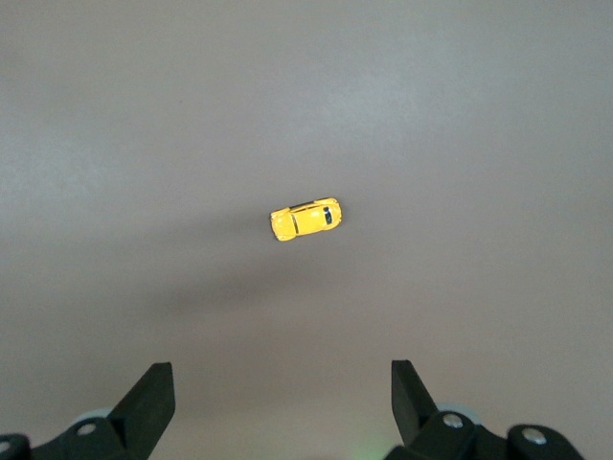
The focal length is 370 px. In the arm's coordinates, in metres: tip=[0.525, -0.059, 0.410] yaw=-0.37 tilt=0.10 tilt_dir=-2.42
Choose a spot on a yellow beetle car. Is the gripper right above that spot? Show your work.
Yellow beetle car: pixel (316, 216)
Going straight down, the gripper lands at: (310, 218)
Error right in the image ≈ 0.008 m
Error up in the image ≈ 0.003 m
Image right, in the arm's axes = (cos(yaw), sin(yaw)) = (cos(-0.37), sin(-0.37)) = (0.932, -0.362)
Image up, in the arm's axes = (-sin(yaw), cos(yaw)) = (0.362, 0.932)
Move = error right · image right + error up · image up = 0.008 · (0.932, -0.362) + 0.003 · (0.362, 0.932) = (0.009, 0.000) m
New position = tip + move = (0.525, -0.059) + (0.009, 0.000) = (0.534, -0.059) m
Length of the move = √(0.009² + 0.000²) = 0.009 m
Lined up (within 0.02 m)? 0.009 < 0.02, so yes
